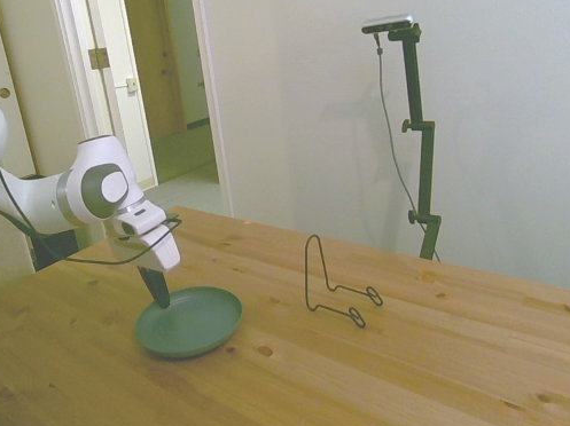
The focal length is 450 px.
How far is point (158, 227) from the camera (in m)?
0.79
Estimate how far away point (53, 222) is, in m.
0.72
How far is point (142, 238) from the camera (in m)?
0.77
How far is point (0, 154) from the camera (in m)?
0.56
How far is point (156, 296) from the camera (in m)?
0.87
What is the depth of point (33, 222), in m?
0.72
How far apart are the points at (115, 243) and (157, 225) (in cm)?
16.1
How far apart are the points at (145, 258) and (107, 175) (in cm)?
18.4
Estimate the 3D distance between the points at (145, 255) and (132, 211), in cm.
8.5
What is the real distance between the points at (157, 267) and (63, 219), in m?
0.18
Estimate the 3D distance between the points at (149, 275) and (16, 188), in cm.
28.8
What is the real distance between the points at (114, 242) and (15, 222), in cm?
21.4
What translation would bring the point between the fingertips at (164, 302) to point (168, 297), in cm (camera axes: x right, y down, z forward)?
0.8, -1.3, -0.6
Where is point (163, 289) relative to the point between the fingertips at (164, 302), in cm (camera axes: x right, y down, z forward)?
0.1, -3.2, -1.6
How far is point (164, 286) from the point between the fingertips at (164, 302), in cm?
3.9
